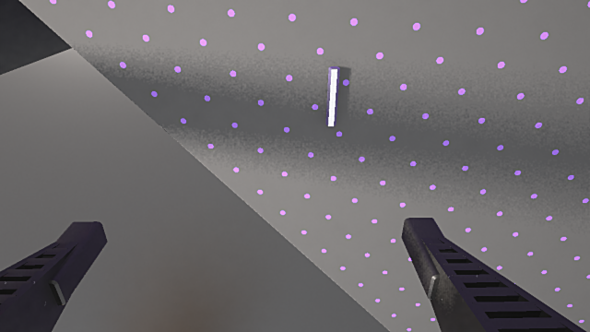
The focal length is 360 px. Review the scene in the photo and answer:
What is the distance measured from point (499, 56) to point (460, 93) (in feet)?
0.11

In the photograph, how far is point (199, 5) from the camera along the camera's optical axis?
0.25m

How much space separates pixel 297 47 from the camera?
25.6 cm

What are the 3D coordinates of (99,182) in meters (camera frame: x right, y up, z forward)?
(-0.682, -0.056, 1.256)

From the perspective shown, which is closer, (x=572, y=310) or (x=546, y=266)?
(x=546, y=266)

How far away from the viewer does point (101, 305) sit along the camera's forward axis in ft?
5.27

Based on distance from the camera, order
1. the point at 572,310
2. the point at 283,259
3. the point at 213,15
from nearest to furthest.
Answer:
the point at 213,15 < the point at 572,310 < the point at 283,259

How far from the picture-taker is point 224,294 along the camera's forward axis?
4.937 feet

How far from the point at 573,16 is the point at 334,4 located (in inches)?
6.07

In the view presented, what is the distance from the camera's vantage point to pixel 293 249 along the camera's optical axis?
134.6cm

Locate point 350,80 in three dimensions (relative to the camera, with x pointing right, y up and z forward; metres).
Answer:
(0.041, 0.063, 0.265)

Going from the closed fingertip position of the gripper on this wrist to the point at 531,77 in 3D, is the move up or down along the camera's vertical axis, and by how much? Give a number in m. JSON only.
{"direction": "up", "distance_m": 0.080}

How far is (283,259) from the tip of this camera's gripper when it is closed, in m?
1.32

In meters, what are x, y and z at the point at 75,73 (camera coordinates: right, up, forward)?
(-0.645, 0.272, 1.059)

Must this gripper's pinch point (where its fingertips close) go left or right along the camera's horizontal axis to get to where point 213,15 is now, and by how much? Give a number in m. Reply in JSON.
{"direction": "left", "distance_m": 0.045}

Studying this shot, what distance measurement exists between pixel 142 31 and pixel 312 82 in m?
0.13

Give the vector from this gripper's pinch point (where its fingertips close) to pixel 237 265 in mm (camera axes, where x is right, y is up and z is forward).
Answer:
(-214, -369, 1308)

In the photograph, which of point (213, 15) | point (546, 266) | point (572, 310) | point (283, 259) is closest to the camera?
point (213, 15)

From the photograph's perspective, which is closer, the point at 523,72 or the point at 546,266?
the point at 523,72

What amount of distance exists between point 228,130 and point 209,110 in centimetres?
2.2

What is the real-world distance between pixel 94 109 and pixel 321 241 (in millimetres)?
1032

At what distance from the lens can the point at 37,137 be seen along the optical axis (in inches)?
46.58

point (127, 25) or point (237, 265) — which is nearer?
point (127, 25)

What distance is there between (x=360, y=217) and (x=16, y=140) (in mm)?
1317

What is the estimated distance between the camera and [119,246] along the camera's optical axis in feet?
4.62

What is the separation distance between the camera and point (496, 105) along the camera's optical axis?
266mm

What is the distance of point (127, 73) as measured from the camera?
27.6 centimetres
